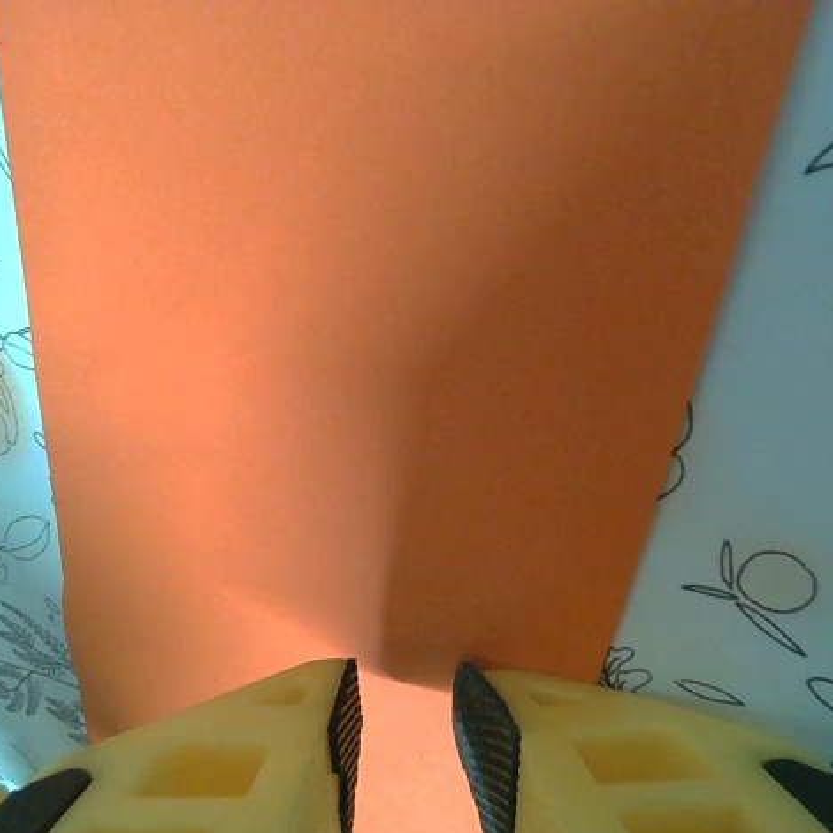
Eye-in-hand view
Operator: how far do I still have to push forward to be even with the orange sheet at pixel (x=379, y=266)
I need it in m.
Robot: 0.006 meters in the pointing direction.
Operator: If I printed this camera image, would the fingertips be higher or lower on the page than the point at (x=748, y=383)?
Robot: In the camera image, the fingertips appear lower than the point at (x=748, y=383).
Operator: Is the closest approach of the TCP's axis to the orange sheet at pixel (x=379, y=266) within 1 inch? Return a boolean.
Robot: false
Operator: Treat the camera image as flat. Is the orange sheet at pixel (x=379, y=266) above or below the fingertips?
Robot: In the camera image, the orange sheet at pixel (x=379, y=266) is above the fingertips.
